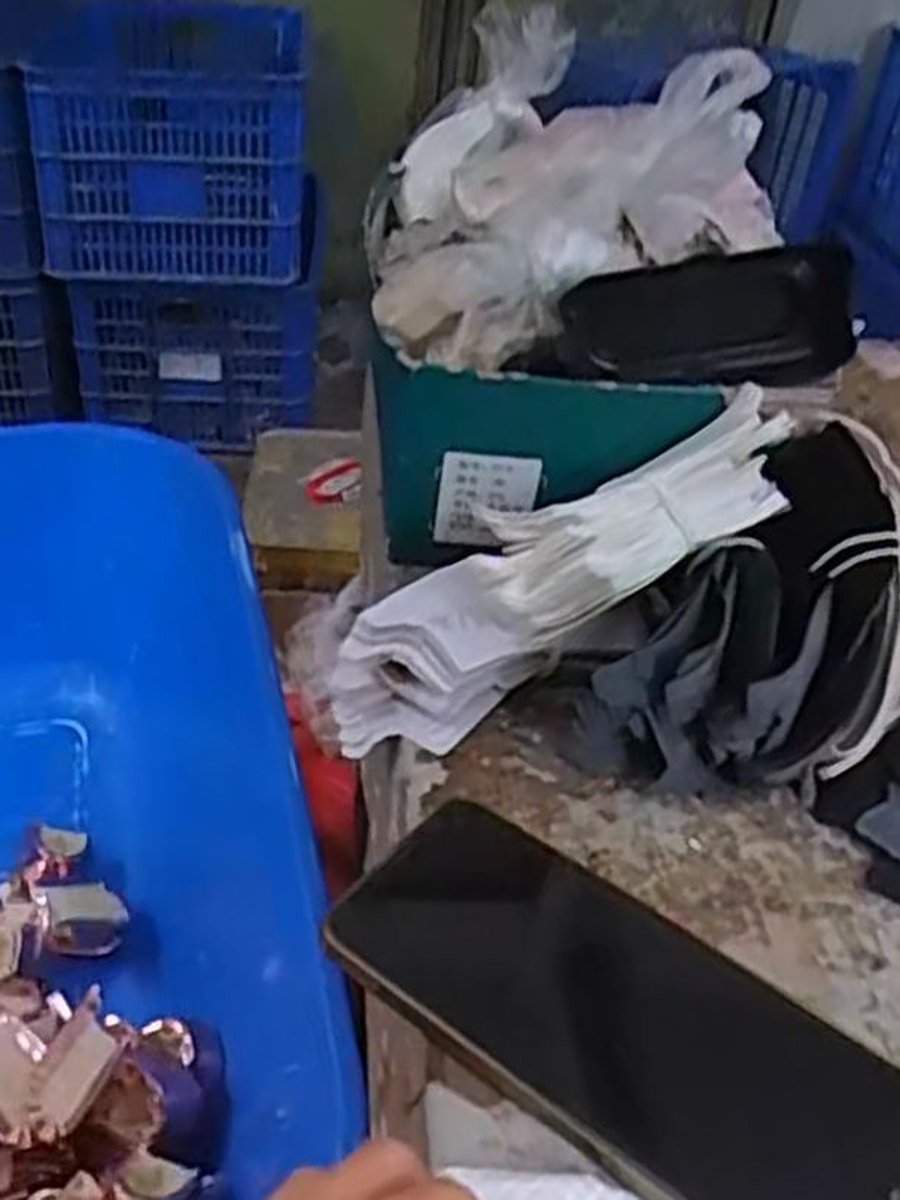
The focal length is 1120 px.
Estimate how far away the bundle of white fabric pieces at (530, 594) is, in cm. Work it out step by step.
Opposite edges: (338, 738), (786, 414)
Physical span ≈ 20.7 cm
Span in the image = √((786 − 338)² + (738 − 414)²) = 553 px
Depth = focal length × physical span ÷ span in the image = 1120 × 20.7 ÷ 553 = 41.9 cm
